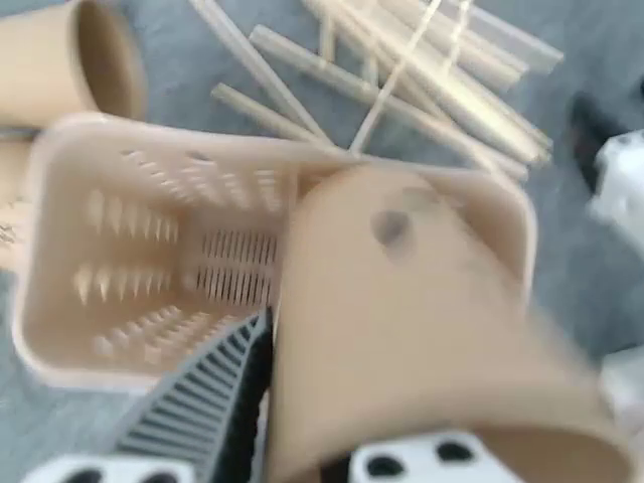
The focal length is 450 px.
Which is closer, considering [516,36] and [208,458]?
[208,458]

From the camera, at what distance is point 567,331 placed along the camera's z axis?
30.4cm

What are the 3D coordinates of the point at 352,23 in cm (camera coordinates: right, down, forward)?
(2.0, -13.8, 29.1)

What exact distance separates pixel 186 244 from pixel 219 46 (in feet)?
0.412

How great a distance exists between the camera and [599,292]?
0.994 ft

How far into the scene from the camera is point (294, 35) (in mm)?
289

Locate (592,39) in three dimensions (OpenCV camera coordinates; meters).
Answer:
(0.178, -0.131, 0.298)

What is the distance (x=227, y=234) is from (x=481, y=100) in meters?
0.187

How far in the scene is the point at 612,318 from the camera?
30.4 centimetres

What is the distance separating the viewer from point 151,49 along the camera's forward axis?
0.291m

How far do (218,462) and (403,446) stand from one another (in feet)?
0.102

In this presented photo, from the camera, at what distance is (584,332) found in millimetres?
304

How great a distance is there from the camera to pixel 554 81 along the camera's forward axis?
0.985ft

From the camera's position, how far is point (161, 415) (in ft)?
0.285

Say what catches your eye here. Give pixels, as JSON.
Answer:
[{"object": "beige perforated basket", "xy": [60, 201]}, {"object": "paper cup", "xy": [423, 332]}]

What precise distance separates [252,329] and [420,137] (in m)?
0.219

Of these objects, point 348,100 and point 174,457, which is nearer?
point 174,457
